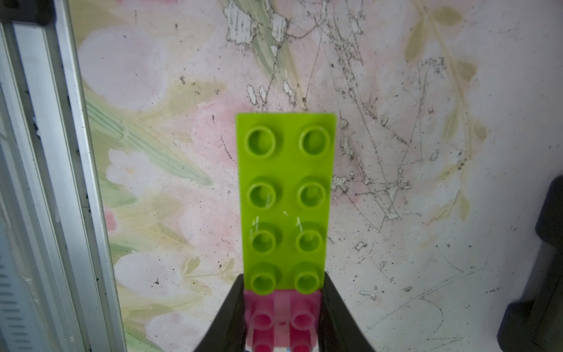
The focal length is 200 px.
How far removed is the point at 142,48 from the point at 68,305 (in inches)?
10.68

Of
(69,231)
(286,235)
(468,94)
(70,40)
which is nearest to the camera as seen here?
(286,235)

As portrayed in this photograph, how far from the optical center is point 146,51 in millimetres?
156

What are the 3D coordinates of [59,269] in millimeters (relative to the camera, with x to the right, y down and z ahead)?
(-231, 95, 207)

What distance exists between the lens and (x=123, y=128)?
172 millimetres

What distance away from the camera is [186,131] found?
0.175 meters

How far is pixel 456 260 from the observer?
0.746 ft

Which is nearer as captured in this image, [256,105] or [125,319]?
[256,105]

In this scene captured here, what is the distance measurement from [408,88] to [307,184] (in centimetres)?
16.7

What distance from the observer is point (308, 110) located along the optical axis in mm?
174

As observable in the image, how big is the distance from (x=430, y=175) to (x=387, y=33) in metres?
0.130

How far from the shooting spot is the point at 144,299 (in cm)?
22.6

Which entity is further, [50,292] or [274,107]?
[50,292]

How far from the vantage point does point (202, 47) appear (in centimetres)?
15.7

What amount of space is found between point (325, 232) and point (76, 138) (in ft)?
0.740

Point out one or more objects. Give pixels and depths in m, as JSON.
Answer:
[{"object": "overhanging green brick", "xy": [286, 183], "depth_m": 0.066}, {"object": "pink brick", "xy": [282, 307], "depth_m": 0.078}]

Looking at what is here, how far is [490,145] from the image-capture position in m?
0.190

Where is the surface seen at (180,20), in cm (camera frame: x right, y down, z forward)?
(-7.6, -10.9, 15.2)
